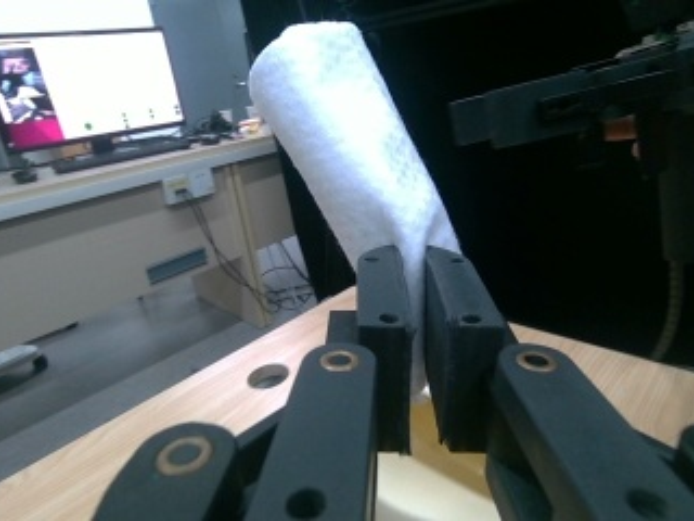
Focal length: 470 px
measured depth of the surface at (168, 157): 1526 millimetres
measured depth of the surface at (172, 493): 50 millimetres
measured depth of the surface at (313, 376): 67 millimetres
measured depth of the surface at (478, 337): 77 millimetres
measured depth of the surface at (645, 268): 988 millimetres
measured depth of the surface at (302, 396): 63 millimetres
